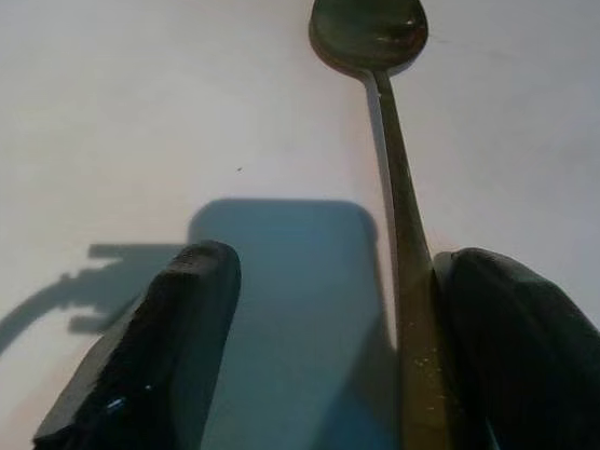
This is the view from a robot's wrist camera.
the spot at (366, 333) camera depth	10 cm
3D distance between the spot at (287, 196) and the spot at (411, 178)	4 cm
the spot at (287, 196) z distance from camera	12 cm
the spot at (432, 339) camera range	9 cm
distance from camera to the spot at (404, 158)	13 cm
